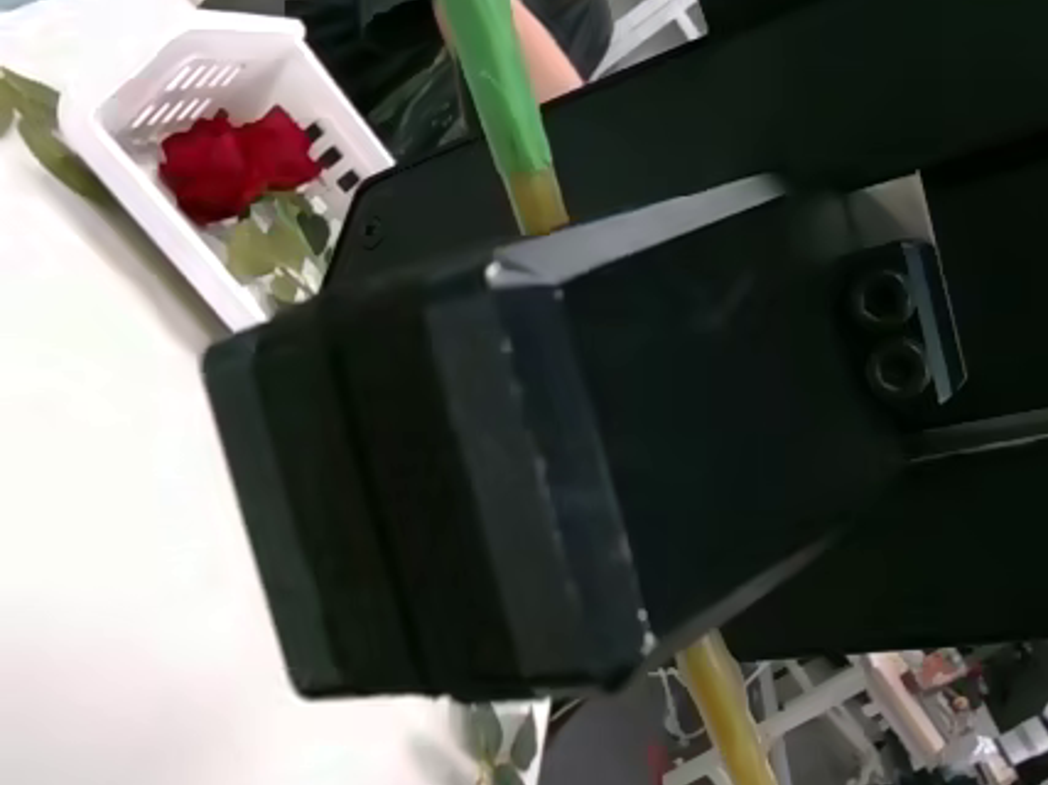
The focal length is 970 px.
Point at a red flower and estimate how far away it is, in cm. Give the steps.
Location: (214, 168)
Edges: (214, 117), (255, 201)
Size in pixels = √((255 − 214)² + (201 − 117)²) = 93 px
Physical size ≈ 6.6 cm
Depth = focal length × physical size ÷ size in pixels = 970 × 6.6 ÷ 93 = 68.8 cm
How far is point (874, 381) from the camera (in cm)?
8.6
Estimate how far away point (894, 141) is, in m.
0.090
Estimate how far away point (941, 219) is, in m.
0.091
